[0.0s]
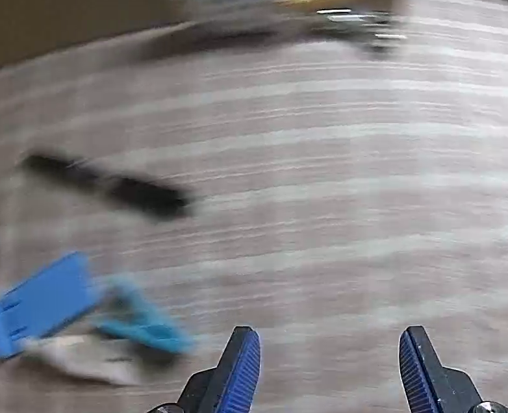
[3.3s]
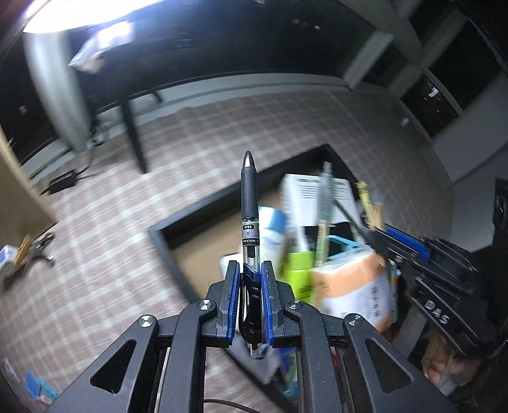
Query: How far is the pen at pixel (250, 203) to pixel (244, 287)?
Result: 0.050 meters.
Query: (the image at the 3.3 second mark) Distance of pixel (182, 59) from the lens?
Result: 0.285 meters.
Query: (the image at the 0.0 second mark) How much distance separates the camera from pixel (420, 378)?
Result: 0.083 meters.
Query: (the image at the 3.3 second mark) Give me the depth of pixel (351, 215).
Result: 0.286 meters.
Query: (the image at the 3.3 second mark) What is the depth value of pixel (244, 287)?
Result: 0.108 meters.
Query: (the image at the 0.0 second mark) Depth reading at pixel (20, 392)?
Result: 0.204 meters.
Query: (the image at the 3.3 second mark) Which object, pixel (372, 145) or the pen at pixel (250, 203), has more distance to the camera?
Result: Pixel (372, 145).
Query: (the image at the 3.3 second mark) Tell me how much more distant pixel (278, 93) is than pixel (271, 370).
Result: 0.274 meters.
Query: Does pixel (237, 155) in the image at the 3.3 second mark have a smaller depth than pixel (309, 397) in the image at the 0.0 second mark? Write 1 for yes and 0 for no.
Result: 0
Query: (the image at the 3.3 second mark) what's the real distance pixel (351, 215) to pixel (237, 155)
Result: 0.217 meters.
